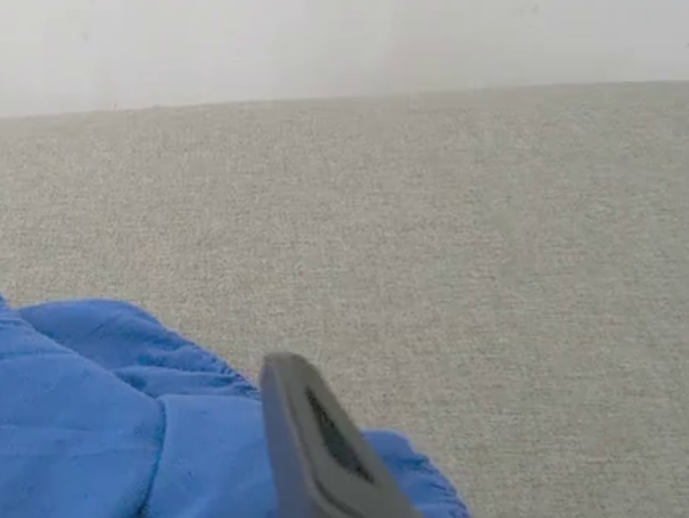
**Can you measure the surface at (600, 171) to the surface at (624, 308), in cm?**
10.9

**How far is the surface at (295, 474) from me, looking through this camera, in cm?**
9.2

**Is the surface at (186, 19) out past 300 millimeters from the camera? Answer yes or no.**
Yes.

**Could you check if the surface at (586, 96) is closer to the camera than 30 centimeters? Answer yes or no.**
No.

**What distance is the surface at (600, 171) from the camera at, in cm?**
44.1

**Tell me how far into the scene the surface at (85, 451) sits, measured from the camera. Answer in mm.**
197

